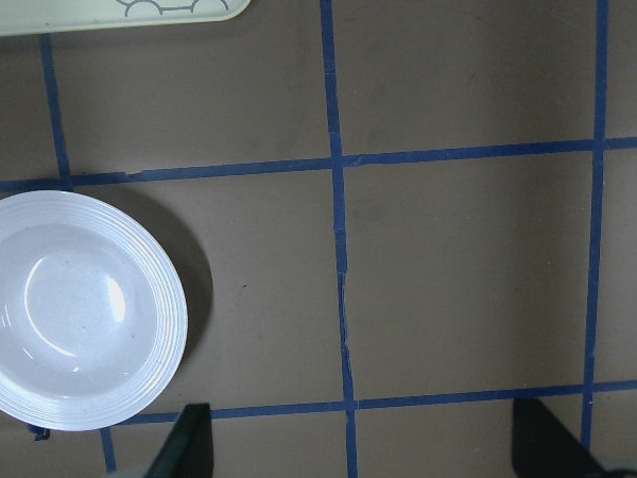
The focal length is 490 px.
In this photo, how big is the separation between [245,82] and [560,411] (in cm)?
44.3

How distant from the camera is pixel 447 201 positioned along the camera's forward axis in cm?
45.0

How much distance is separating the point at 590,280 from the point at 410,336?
0.180m

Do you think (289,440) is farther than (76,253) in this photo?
Yes

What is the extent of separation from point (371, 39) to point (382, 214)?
153 mm

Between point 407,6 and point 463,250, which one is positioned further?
point 463,250

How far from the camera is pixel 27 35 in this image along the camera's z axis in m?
0.419

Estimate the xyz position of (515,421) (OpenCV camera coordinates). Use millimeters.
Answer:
(58, 54, 145)

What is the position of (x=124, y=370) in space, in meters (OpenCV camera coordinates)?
(-0.182, 0.123, 0.466)

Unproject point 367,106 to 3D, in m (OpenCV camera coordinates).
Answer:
(0.044, -0.117, 0.433)

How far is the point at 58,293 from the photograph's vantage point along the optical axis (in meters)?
0.462

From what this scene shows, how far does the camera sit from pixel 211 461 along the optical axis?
0.487 ft

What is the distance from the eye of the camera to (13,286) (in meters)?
0.454

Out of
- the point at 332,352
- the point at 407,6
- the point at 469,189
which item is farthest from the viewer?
the point at 332,352

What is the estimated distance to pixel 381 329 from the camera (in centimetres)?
47.6

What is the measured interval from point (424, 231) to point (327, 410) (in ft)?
0.667

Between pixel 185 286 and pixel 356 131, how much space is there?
0.705ft

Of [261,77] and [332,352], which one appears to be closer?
[261,77]

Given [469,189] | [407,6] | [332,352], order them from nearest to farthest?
[407,6]
[469,189]
[332,352]

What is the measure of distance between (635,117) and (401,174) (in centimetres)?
21.6

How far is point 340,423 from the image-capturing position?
496mm

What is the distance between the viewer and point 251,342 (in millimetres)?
478

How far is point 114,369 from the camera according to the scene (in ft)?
1.539
